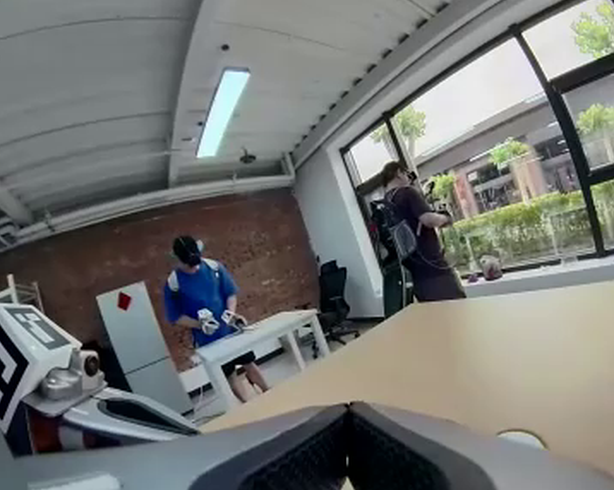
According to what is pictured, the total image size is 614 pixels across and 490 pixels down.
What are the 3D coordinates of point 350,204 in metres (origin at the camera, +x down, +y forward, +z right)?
(-0.543, 3.398, 0.569)

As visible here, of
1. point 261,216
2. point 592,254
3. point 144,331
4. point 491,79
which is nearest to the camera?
point 592,254

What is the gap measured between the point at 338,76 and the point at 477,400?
2.907m

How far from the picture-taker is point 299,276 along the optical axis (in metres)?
3.978

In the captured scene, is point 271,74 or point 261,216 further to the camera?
point 261,216

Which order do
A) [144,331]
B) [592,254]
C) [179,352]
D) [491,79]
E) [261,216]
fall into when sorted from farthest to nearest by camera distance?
[261,216] → [179,352] → [144,331] → [491,79] → [592,254]

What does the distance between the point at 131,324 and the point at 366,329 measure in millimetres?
2720

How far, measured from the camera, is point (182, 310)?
6.133 feet

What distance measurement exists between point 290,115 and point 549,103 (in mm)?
2593

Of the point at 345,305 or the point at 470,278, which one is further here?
the point at 345,305

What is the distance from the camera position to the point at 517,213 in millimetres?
1886

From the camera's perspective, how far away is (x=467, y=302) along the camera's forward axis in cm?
75.6

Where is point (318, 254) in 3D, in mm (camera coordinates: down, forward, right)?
(146, 4106, 172)

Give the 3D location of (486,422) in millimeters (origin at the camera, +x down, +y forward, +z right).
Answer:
(243, 249, 239)

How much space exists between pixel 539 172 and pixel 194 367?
426.3cm

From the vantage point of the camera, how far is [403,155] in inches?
107.41

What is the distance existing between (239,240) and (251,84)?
2062mm

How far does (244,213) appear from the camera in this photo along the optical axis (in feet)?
12.547

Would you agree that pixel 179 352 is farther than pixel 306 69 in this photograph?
Yes

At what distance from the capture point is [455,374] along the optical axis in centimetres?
40.1

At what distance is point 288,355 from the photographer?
10.669 ft

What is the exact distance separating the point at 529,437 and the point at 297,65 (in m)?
2.722

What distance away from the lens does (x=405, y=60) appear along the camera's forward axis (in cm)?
206.4
